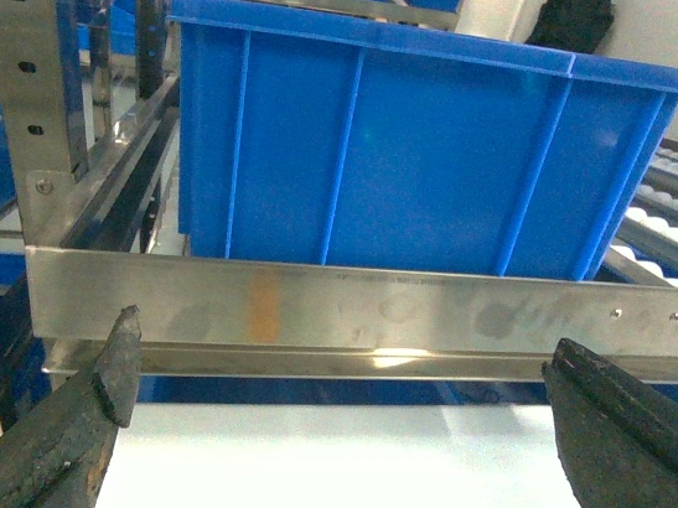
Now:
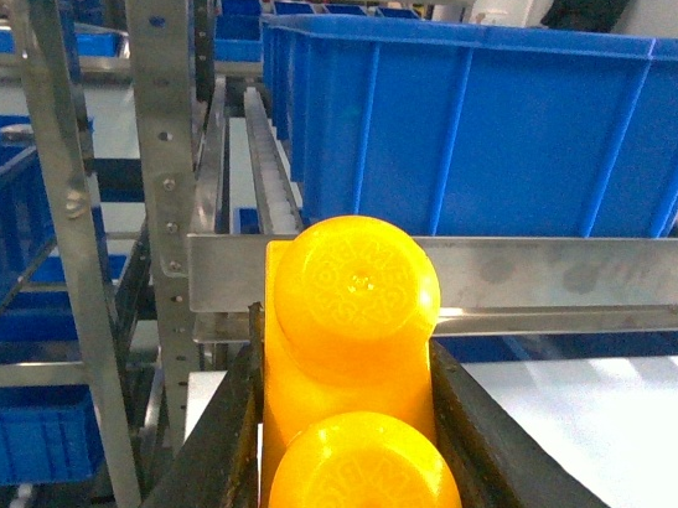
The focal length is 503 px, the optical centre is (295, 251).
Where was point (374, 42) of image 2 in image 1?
[243, 31]
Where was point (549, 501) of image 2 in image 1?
on the gripper
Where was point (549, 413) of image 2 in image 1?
[460, 467]
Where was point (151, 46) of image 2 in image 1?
[12, 23]
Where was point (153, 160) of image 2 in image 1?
[23, 157]
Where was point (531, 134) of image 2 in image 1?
[437, 153]
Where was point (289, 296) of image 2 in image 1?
moved
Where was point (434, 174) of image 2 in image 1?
[324, 192]
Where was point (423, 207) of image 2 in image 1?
[311, 230]
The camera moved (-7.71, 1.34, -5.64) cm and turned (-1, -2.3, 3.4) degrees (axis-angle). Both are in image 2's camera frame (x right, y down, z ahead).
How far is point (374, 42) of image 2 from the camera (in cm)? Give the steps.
Match in image 1: (243, 31)
Lens distortion: small
With the camera's turn undone = (243, 31) rotated by (1, 2.3, -3.4) degrees = (250, 24)
Disparity in x = 250 - 374 = -124 px
Pixels from centre = 250 - 295 = -45 px
Depth = (focal length · move right - pixels from centre · move ahead) / disparity = (503 · (-7.71) - (-45) · (-5.64)) / (-124) = (-3878.13 - 253.8) / (-124) = -4131.93 / (-124) = 33.3 cm
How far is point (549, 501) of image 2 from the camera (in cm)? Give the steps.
Match in image 1: it moves with the camera, so can't triangulate
Depth ≈ 6.2 cm
